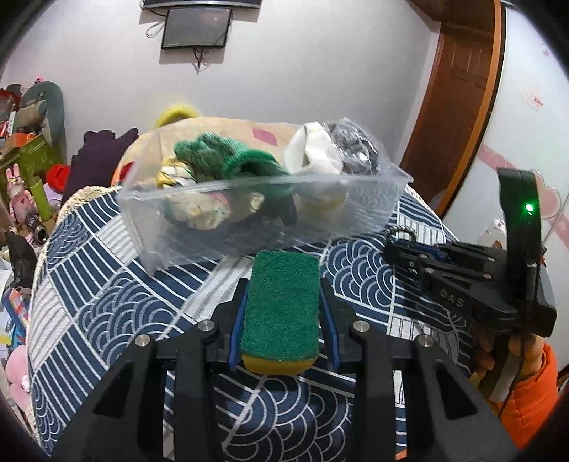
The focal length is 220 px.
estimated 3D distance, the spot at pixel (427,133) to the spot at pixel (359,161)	2.19 m.
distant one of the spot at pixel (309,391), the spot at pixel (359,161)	The spot at pixel (359,161).
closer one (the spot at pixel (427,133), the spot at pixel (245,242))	The spot at pixel (245,242).
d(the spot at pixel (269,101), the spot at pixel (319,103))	0.40 m.
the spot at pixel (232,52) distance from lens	1.02 m.
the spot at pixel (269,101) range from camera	1.35 m.
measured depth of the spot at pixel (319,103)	1.47 m.
